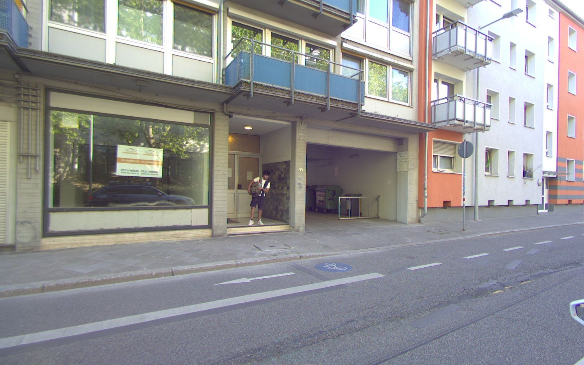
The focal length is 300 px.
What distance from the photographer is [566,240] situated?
903 cm

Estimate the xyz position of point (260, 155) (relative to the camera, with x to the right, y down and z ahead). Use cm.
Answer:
(-131, -107, 1156)

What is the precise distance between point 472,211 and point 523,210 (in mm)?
5774

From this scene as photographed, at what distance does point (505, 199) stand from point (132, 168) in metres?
17.8

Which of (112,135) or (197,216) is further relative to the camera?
(112,135)

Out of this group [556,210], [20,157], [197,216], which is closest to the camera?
[20,157]

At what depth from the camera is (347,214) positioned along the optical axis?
13.6 m

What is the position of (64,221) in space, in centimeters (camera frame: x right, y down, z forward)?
(-506, 77, 660)

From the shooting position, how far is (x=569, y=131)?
2008cm

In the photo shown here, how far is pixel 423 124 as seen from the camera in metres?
11.2

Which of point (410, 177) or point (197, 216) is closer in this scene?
point (197, 216)

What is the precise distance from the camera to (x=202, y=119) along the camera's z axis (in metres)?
8.12

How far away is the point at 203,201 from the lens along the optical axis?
870 centimetres

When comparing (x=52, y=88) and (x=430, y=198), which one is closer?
(x=52, y=88)

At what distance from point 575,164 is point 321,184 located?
18383mm

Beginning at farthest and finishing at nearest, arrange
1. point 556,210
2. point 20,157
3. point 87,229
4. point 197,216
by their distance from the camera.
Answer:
1. point 556,210
2. point 197,216
3. point 87,229
4. point 20,157

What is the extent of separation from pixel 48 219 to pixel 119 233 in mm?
1375

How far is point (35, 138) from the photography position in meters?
6.26

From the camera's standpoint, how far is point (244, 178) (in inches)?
442

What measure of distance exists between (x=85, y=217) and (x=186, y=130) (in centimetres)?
348

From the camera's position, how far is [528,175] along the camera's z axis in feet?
55.7

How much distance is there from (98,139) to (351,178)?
12.3 m

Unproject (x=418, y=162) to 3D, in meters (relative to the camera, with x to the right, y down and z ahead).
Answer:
(5.13, -0.87, 12.32)
